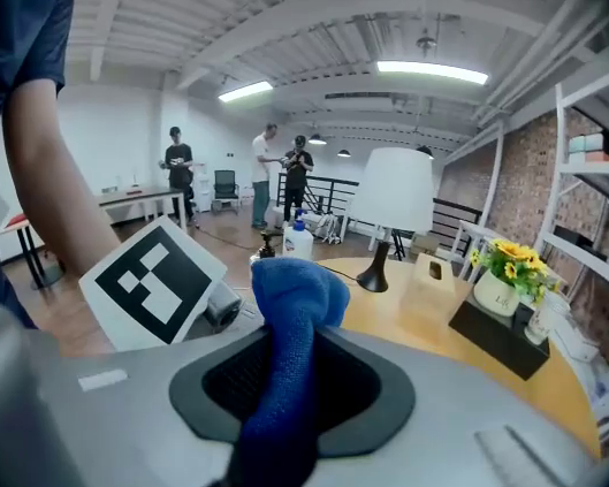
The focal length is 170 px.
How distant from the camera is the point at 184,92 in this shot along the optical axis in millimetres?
2340

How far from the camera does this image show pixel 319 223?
2773 mm

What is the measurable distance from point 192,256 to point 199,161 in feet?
13.934

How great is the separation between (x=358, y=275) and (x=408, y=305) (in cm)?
16.7

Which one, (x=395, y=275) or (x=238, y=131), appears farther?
(x=238, y=131)

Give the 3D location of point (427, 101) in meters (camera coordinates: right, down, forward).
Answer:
(2.264, -2.538, 2.249)

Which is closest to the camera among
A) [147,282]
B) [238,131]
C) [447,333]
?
[147,282]

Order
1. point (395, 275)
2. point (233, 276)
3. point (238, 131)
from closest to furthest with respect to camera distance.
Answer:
point (395, 275) < point (233, 276) < point (238, 131)

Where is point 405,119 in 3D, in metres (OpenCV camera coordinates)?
(2.315, -2.781, 3.126)

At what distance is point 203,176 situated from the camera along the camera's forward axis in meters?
3.354

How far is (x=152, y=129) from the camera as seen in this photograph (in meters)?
2.214

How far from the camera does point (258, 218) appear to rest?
2.931m

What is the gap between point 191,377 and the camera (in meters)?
0.042

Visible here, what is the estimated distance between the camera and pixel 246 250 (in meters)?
2.191

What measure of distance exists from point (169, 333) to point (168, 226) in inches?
2.67

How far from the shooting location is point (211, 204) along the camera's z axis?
3.676m

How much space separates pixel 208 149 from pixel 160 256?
14.348 ft

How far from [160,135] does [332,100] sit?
354.0cm

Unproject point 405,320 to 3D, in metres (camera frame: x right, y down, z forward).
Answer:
(0.238, 0.180, 0.360)

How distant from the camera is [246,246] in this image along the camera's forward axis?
2286mm

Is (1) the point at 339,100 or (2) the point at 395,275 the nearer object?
(2) the point at 395,275

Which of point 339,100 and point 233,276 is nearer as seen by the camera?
point 233,276

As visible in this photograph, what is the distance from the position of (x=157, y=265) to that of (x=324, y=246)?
7.928 feet
